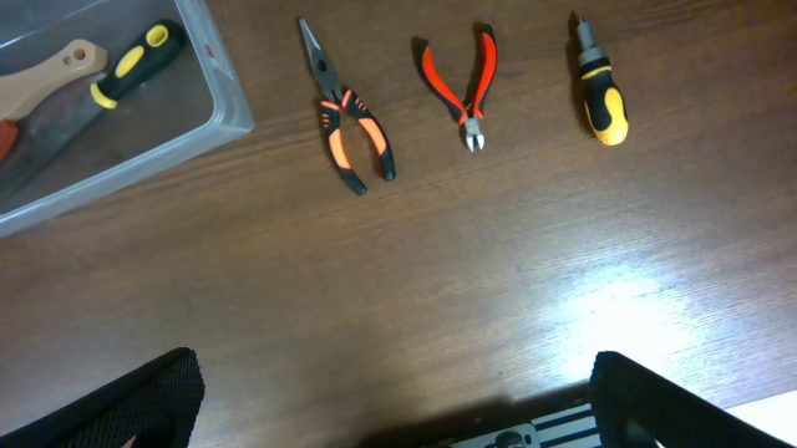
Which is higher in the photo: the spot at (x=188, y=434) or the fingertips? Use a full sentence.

In the photo, the fingertips appear higher than the spot at (x=188, y=434).

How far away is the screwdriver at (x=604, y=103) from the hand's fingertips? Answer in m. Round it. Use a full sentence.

The screwdriver at (x=604, y=103) is located 0.35 m from the end effector's fingertips.

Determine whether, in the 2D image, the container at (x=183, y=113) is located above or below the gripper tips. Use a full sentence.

In the 2D image, the container at (x=183, y=113) is above the gripper tips.

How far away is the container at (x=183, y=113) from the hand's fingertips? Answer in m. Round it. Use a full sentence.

The container at (x=183, y=113) is located 0.38 m from the end effector's fingertips.

